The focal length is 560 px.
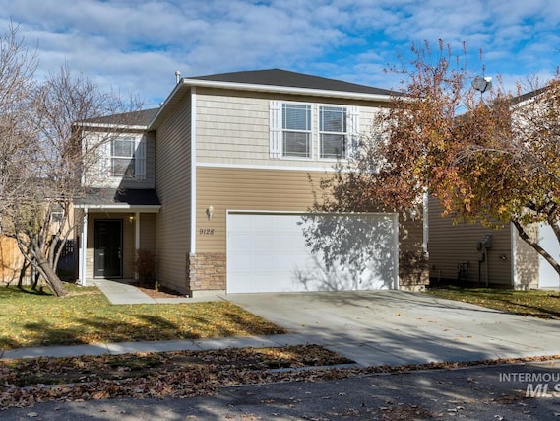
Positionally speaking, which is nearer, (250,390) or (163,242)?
(250,390)

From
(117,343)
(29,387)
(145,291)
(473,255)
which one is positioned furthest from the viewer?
(473,255)

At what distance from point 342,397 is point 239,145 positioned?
10021mm

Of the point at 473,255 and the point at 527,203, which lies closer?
the point at 527,203

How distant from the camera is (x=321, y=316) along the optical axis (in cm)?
1188

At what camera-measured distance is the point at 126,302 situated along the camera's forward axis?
13729mm

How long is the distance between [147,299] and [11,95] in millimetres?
5885

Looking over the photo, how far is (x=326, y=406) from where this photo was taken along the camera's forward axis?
5.79 metres

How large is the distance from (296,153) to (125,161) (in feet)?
23.3

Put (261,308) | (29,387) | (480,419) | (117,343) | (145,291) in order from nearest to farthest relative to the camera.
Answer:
(480,419) < (29,387) < (117,343) < (261,308) < (145,291)

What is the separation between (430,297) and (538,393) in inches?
359

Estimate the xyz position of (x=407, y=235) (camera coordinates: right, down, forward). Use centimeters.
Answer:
(383, 74, 1682)

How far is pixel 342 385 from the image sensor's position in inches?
263

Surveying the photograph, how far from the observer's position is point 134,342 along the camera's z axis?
29.7ft

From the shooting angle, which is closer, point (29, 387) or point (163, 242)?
point (29, 387)

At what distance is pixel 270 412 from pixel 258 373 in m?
1.63

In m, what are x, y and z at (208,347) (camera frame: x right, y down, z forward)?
(-1.12, 2.13, 8.78)

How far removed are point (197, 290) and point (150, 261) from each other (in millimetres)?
4809

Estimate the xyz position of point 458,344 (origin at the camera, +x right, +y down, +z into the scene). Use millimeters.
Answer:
(2864, 2151, 9039)

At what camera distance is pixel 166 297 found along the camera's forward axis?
593 inches

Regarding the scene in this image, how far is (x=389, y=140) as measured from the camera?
49.9ft

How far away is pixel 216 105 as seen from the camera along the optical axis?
1506cm

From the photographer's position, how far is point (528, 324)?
35.7 ft
